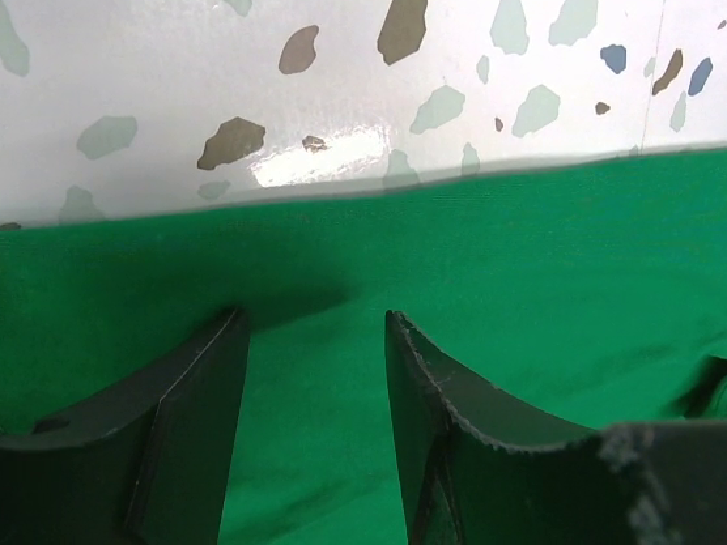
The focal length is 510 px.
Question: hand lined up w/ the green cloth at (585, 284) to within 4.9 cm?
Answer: nope

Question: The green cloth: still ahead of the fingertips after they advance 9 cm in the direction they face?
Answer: nope

